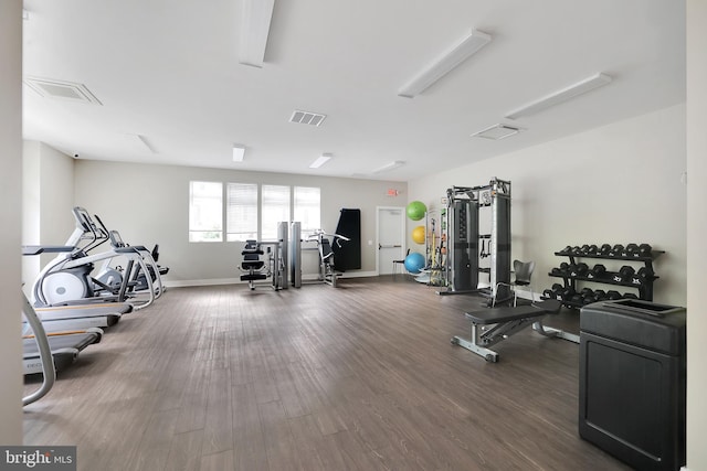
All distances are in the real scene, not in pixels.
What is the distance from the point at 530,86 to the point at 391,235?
6337 mm

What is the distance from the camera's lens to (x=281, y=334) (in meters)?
3.82

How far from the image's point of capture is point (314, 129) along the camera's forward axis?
476 centimetres

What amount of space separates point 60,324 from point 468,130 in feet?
19.2

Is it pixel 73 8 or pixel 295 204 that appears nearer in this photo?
pixel 73 8

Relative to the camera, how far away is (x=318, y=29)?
8.03 ft

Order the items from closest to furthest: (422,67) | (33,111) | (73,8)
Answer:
(73,8) < (422,67) < (33,111)

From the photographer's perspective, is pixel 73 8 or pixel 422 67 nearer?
pixel 73 8

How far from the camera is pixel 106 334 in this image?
376 cm

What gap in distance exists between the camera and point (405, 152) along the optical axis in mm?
6141

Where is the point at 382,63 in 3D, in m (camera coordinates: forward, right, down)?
(2.94, 0.28, -1.63)

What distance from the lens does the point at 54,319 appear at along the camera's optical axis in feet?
12.0

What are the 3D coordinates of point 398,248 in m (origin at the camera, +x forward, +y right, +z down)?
(9.54, 1.37, 0.41)

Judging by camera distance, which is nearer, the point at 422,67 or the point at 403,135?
the point at 422,67

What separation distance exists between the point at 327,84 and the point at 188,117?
2193mm

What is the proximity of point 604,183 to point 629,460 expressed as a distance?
427 cm

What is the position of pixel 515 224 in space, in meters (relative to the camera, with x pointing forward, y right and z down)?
(6.09, 3.17, -0.22)

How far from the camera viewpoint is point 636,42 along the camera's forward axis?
2604mm

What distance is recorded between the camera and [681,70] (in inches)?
118

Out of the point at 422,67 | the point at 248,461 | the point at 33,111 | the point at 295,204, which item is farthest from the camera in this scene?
the point at 295,204

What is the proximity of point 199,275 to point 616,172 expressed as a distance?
27.2ft

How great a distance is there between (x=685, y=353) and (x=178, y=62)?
13.5 ft

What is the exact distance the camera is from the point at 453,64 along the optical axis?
2867mm
